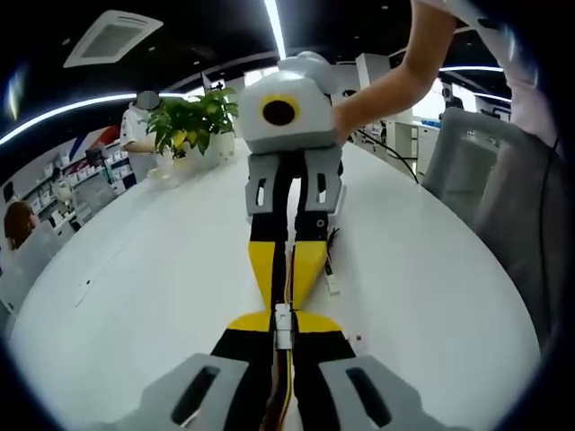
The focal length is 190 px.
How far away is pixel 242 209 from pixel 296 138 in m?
0.181

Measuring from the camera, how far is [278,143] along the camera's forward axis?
5.88 inches

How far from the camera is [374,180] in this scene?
12.97 inches

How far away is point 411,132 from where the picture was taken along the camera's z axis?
112.80 inches

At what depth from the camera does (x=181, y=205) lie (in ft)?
1.222

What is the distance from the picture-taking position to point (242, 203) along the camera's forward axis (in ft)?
1.049

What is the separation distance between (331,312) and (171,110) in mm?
701

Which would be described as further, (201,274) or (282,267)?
(201,274)

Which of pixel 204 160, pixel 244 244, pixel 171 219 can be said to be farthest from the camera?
pixel 204 160

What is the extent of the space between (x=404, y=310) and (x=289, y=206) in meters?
0.210

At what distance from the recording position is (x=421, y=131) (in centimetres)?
216.7

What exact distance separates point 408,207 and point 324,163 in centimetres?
16.7

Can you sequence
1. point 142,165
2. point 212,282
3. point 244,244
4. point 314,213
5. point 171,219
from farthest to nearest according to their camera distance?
1. point 142,165
2. point 171,219
3. point 244,244
4. point 212,282
5. point 314,213

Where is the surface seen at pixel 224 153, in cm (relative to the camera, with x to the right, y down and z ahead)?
(-22.1, -24.8, 62.3)

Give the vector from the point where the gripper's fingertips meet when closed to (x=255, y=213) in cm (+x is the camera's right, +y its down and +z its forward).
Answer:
(-2.1, -5.8, 2.0)

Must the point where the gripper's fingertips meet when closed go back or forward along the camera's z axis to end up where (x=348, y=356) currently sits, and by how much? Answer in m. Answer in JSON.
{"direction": "back", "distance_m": 0.066}

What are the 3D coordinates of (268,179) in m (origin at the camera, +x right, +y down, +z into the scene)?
(-0.015, -0.036, 0.153)

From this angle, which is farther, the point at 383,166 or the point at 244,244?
the point at 383,166

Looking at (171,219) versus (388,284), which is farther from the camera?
(171,219)

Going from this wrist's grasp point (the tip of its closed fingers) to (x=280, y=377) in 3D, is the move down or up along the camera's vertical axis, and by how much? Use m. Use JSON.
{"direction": "down", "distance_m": 0.038}

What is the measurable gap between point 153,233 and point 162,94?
6.659 meters

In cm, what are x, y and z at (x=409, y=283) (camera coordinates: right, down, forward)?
(10.6, 5.2, 13.2)

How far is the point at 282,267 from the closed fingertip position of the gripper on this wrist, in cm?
2.2

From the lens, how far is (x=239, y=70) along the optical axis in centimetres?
428.3

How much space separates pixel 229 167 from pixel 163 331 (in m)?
0.545

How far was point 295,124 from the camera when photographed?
130 mm

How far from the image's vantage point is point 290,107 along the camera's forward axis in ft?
0.388
